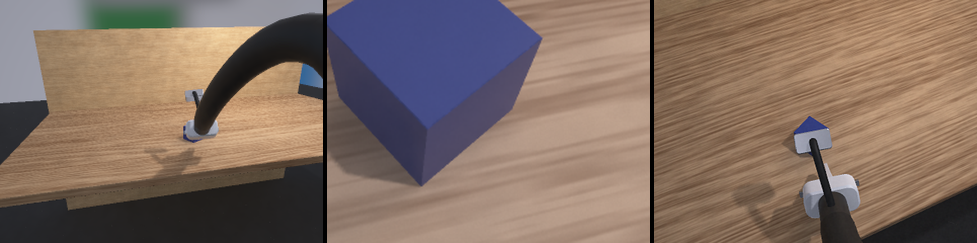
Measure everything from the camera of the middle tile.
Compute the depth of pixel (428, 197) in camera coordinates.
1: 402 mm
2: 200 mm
2
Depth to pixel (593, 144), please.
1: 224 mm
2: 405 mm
1
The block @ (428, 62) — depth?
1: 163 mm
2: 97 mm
1
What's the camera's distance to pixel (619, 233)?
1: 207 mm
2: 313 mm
1
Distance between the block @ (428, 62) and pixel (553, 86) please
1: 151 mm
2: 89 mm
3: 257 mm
2
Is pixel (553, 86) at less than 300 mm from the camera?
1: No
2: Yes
2
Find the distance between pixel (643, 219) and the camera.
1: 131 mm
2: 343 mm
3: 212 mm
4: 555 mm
3
